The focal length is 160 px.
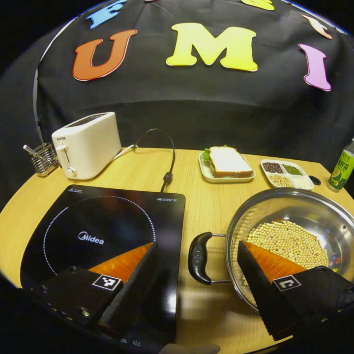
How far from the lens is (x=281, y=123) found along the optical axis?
49.1cm

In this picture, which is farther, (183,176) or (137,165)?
(137,165)

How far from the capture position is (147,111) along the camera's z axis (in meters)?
0.53

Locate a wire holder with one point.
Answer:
[45,158]

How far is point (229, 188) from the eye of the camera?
351mm

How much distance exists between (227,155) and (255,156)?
5.61 inches

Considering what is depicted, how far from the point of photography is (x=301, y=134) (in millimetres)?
484

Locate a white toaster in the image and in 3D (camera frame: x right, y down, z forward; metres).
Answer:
(86, 145), at (-0.227, -0.085, 0.335)

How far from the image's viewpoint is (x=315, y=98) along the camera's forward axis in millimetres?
379

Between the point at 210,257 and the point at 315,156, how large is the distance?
707mm

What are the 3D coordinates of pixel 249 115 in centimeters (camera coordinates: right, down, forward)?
(25.9, -26.5, 49.8)

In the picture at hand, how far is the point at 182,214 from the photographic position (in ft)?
0.76

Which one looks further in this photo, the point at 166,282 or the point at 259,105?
the point at 259,105

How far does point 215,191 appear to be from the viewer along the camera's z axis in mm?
345

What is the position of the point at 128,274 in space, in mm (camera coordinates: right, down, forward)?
(-38, 76, 86)

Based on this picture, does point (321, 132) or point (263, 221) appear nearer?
point (263, 221)

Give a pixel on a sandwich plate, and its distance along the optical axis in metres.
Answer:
[226,165], 0.364 metres

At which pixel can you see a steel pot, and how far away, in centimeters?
(307,208), 21.6 centimeters

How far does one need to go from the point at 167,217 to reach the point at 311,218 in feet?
0.88

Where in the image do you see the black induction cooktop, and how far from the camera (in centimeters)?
[101,231], 19.4 centimeters

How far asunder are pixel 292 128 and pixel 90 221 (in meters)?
0.73

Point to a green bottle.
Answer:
(344, 165)

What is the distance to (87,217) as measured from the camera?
216 mm
